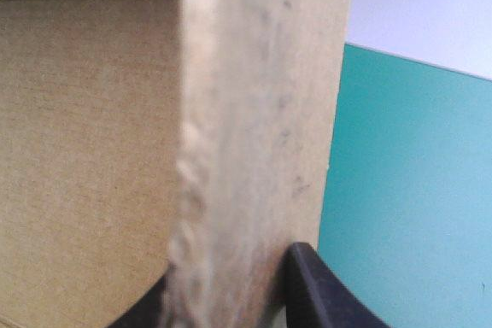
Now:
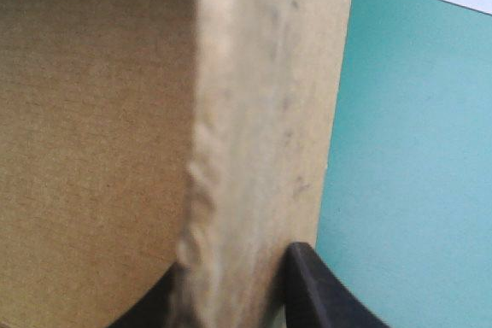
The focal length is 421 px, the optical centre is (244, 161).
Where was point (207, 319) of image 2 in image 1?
moved
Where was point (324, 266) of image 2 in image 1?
on the gripper
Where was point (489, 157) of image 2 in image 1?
[424, 184]
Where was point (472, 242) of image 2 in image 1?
[404, 255]
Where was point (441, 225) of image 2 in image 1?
[379, 240]
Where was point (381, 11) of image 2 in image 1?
[346, 68]
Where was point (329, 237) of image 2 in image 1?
hidden
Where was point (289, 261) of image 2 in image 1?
on the gripper
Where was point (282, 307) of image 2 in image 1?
moved
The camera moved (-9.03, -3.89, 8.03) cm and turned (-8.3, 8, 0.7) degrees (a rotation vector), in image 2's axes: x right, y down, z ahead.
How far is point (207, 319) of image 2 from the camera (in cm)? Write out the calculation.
In image 1: it moved, so can't triangulate
Estimated depth ~ 7.9 cm
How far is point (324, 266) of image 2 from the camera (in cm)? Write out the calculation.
In image 1: it moves with the camera, so can't triangulate
Estimated depth ~ 10.3 cm
